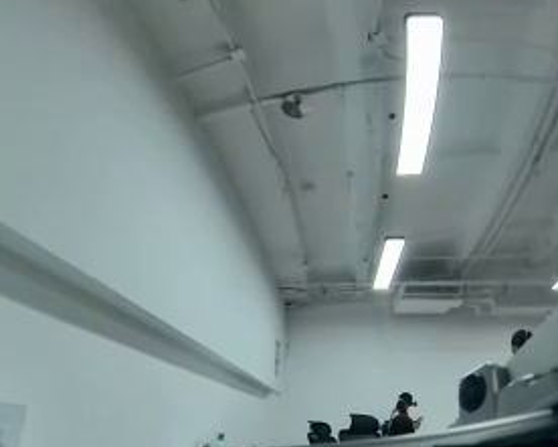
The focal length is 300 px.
Please determine whether the spot at pixel (366,118) is closer to the camera than the spot at pixel (178,128). Return a boolean.
False

How do the spot at pixel (350,176) and the spot at pixel (383,310) compare, which is closer to the camera?
spot at pixel (350,176)

Determine whether the spot at pixel (415,344) or the spot at pixel (358,176) is closer to the camera.
spot at pixel (358,176)

Work out how far the spot at pixel (366,346) is from the camera's viewpoint. Answer in feet. Digits only.
15

Could you work out the distance between the spot at pixel (178,128) and the spot at pixel (350,176) (feet)? Digits only.
6

The spot at pixel (358,176) and the spot at pixel (383,310): distance (feet)? Digits only.
9

